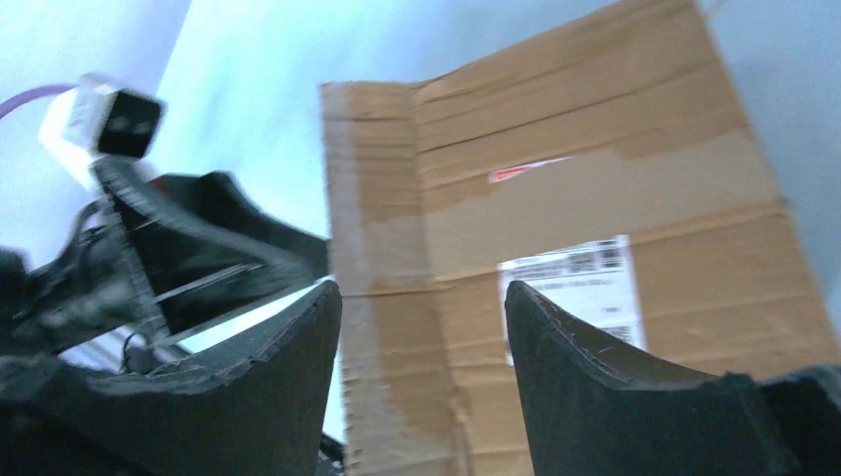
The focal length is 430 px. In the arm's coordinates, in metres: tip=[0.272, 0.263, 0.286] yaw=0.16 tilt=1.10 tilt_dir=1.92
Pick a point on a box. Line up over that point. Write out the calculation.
Box: pixel (576, 143)
Where the gripper would land: (495, 301)
Offset right in the picture ≈ 0.053 m
Offset up in the picture ≈ 0.097 m
Picture right, in the arm's axes = (cos(yaw), sin(yaw)) = (cos(0.16), sin(0.16)) = (0.987, 0.159)
Picture up, in the arm's axes = (-sin(yaw), cos(yaw)) = (-0.159, 0.987)
Move = offset right × picture right + offset up × picture up = 0.053 × (0.987, 0.159) + 0.097 × (-0.159, 0.987) = (0.037, 0.104) m
New position = tip + move = (0.272, 0.263) + (0.037, 0.104) = (0.309, 0.367) m
Length of the move = √(0.037² + 0.104²) = 0.110 m
Lined up already (within 0.02 m)? 0.110 ≥ 0.02, so no
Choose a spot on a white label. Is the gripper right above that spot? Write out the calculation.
White label: pixel (579, 275)
Where the gripper would land: (495, 301)
Offset right in the picture ≈ 0.049 m
Offset up in the picture ≈ 0.014 m
Picture right, in the arm's axes = (cos(yaw), sin(yaw)) = (cos(0.16), sin(0.16)) = (0.987, 0.159)
Picture up, in the arm's axes = (-sin(yaw), cos(yaw)) = (-0.159, 0.987)
Move = offset right × picture right + offset up × picture up = 0.049 × (0.987, 0.159) + 0.014 × (-0.159, 0.987) = (0.046, 0.022) m
New position = tip + move = (0.272, 0.263) + (0.046, 0.022) = (0.318, 0.285) m
Length of the move = √(0.046² + 0.022²) = 0.051 m
Lined up (within 0.02 m)? 0.051 ≥ 0.02, so no
